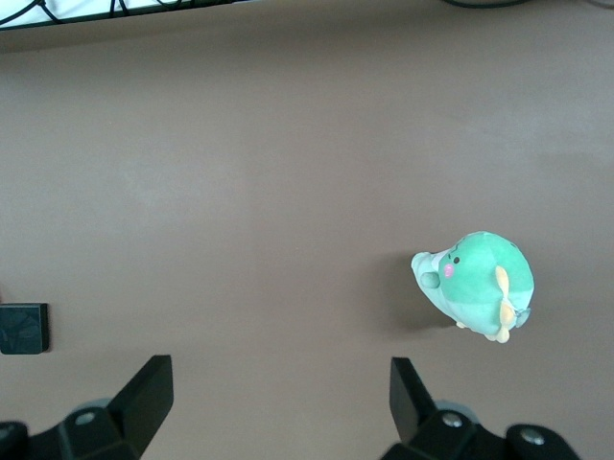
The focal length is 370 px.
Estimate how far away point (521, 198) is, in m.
0.59
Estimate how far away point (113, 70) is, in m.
0.60
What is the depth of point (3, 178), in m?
0.62
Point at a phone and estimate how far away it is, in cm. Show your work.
Pixel: (20, 327)
Edge pixels: (24, 303), (24, 355)
Size in pixels = 355 - 303 = 52 px
Physical size ~ 8.7 cm
Distance = focal length * physical size / size in pixels = 370 * 8.7 / 52 = 61.9 cm
